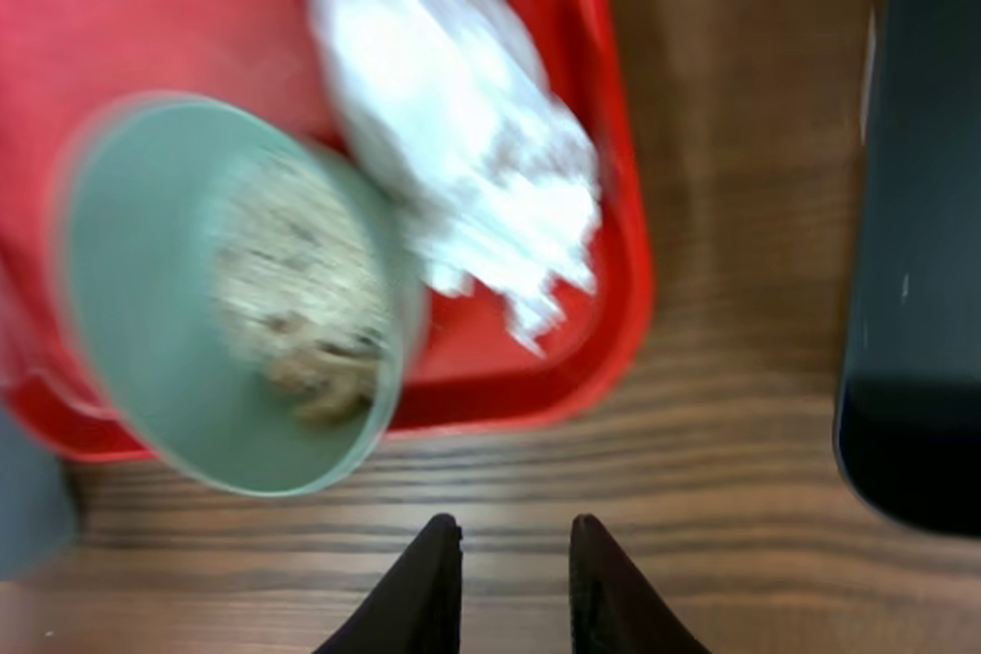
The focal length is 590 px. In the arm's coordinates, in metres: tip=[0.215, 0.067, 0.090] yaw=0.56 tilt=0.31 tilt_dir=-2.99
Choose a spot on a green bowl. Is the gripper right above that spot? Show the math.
Green bowl: pixel (195, 400)
Where the gripper would land: (602, 350)
Gap right in the picture ≈ -0.136 m
Gap up in the picture ≈ -0.026 m
Picture right, in the arm's axes = (cos(yaw), sin(yaw)) = (cos(0.56), sin(0.56)) = (0.847, 0.531)
Picture up, in the arm's axes = (-sin(yaw), cos(yaw)) = (-0.531, 0.847)
Move = gap right × picture right + gap up × picture up = -0.136 × (0.847, 0.531) + (-0.026) × (-0.531, 0.847) = (-0.101, -0.094) m
Target = tip + move = (0.215, 0.067) + (-0.101, -0.094) = (0.114, -0.027) m
Length of the move = √((-0.101)² + (-0.094)²) = 0.138 m
Lined up (within 0.02 m)? 0.138 ≥ 0.02, so no
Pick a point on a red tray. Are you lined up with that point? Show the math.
Red tray: pixel (53, 55)
Where the gripper would land: (602, 350)
Gap right in the picture ≈ -0.218 m
Gap up in the picture ≈ 0.092 m
Picture right, in the arm's axes = (cos(yaw), sin(yaw)) = (cos(0.56), sin(0.56)) = (0.847, 0.531)
Picture up, in the arm's axes = (-sin(yaw), cos(yaw)) = (-0.531, 0.847)
Move = gap right × picture right + gap up × picture up = -0.218 × (0.847, 0.531) + 0.092 × (-0.531, 0.847) = (-0.233, -0.038) m
Target = tip + move = (0.215, 0.067) + (-0.233, -0.038) = (-0.018, 0.029) m
Length of the move = √((-0.233)² + (-0.038)²) = 0.236 m
Lined up (within 0.02 m)? 0.236 ≥ 0.02, so no
